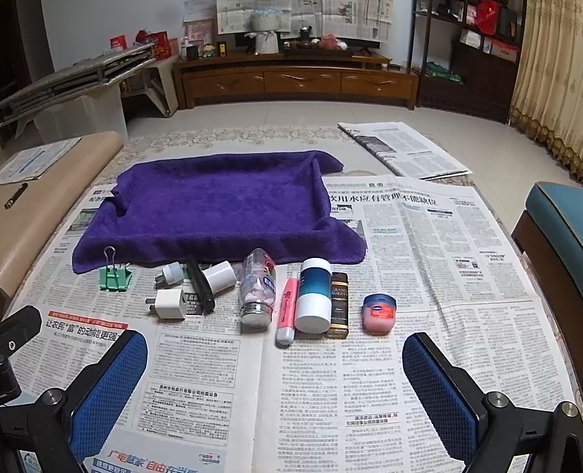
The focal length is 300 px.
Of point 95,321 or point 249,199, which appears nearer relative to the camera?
point 95,321

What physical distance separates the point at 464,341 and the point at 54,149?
0.901 m

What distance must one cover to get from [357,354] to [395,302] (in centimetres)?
6.7

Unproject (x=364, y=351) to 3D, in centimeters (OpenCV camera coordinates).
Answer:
(7.2, 11.1, 27.3)

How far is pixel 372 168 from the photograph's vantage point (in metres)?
0.529

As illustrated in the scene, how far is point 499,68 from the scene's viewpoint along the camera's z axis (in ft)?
5.930

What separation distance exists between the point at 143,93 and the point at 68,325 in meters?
2.094

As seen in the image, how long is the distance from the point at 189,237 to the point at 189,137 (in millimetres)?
403

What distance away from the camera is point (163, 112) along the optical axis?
1.900 m

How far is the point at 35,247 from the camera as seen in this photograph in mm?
358

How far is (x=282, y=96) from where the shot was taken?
205.6 centimetres

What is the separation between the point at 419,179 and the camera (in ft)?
1.633

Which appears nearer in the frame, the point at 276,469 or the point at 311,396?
the point at 276,469

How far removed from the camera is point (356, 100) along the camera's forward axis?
2.058 m

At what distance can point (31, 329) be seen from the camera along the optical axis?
0.377 ft

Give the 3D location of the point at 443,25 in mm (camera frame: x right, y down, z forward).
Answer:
(1311, -1798, 1848)

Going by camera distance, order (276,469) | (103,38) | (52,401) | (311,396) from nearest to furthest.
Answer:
1. (52,401)
2. (276,469)
3. (311,396)
4. (103,38)

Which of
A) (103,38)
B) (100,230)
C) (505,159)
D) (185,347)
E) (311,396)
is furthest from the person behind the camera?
(103,38)

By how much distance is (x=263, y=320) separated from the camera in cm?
28.1

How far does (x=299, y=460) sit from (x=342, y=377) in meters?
0.087

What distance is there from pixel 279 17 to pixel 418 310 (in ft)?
7.090

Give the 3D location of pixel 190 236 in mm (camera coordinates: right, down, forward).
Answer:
(-118, -1, 338)

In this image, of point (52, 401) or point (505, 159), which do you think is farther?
point (505, 159)
